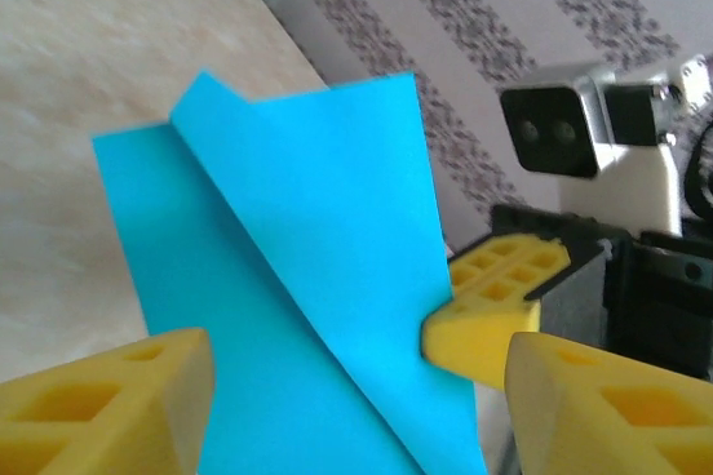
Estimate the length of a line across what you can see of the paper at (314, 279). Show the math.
Real size ≈ 9.5 cm
Edges: (144, 312), (442, 255)
Size in the image = √((442 − 144)² + (312 − 255)²) = 303 px
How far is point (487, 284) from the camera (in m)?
0.18
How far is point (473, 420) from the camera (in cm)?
18.3
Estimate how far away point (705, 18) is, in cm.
58.4
